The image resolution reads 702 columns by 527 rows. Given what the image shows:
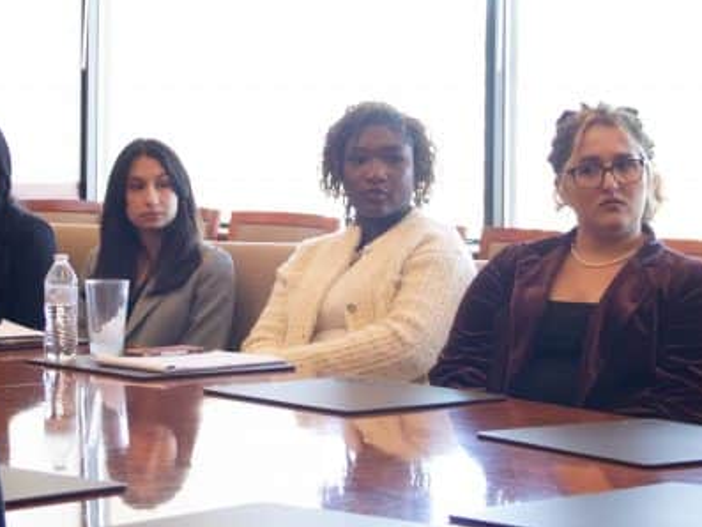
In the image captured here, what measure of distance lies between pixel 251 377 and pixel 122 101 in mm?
4953

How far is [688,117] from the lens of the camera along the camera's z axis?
702 cm

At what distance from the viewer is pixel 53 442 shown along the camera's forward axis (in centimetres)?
320

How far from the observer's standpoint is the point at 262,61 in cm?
840

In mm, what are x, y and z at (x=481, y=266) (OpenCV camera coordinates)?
(289, 6, 4689)

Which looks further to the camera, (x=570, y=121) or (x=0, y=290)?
(x=0, y=290)

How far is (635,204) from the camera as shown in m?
4.17

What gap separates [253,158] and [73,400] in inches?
189

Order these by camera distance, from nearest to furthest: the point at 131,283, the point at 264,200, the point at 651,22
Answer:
the point at 131,283 < the point at 651,22 < the point at 264,200

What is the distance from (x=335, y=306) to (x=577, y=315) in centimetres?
85

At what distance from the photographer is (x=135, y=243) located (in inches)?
211

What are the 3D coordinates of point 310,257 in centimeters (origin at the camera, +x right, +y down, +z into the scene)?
(-10, -2, 503)

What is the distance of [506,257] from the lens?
4367 mm

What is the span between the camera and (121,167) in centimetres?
529

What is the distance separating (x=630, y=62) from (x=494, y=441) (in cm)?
409

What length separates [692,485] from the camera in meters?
2.87

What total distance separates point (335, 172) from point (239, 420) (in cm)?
161

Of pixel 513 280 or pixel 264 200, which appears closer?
pixel 513 280

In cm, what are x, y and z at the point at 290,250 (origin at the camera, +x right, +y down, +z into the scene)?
(-15, -3, 531)

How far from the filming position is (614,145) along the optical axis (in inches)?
164

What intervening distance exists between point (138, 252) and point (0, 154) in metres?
0.51

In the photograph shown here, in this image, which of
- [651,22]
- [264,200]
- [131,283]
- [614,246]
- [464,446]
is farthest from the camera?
[264,200]

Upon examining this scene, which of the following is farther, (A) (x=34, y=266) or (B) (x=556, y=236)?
(A) (x=34, y=266)
